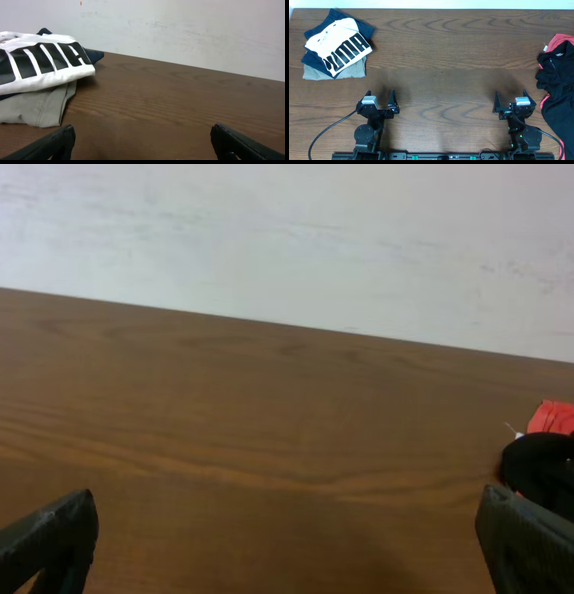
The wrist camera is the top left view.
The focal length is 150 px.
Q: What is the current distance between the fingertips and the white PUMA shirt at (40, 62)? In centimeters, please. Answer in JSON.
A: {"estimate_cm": 26.3}
